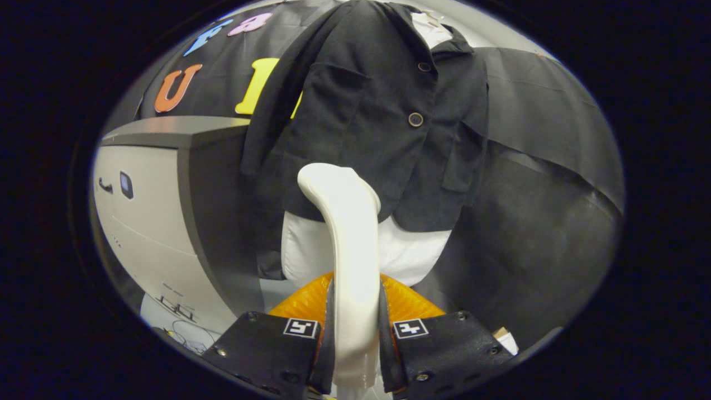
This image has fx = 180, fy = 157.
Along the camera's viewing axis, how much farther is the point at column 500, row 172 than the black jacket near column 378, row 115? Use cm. Approx. 23.4 cm
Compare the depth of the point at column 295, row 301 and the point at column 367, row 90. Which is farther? The point at column 367, row 90
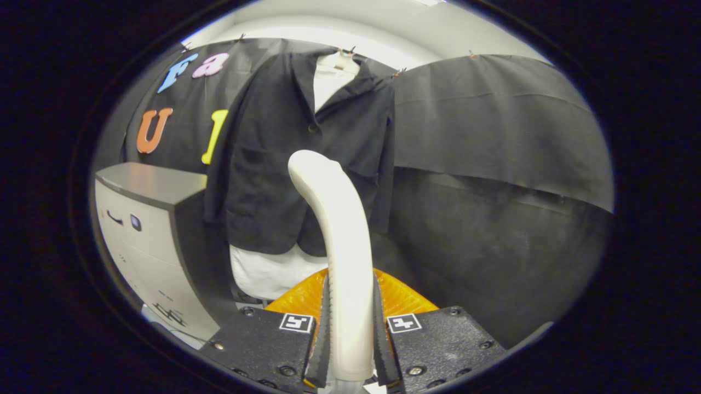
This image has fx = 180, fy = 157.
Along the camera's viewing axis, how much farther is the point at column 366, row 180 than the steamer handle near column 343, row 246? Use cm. Approx. 30.2 cm
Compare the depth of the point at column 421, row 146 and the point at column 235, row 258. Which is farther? The point at column 421, row 146
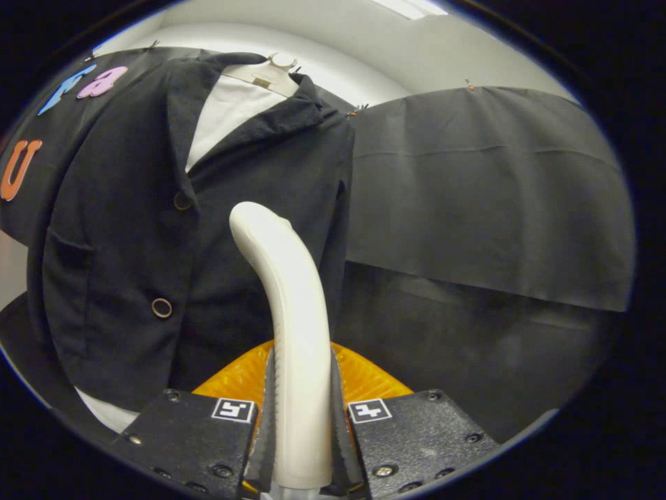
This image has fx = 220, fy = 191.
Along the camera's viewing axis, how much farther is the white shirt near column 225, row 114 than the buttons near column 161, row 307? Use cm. Approx. 3.1 cm
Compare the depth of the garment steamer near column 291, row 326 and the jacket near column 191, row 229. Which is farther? The jacket
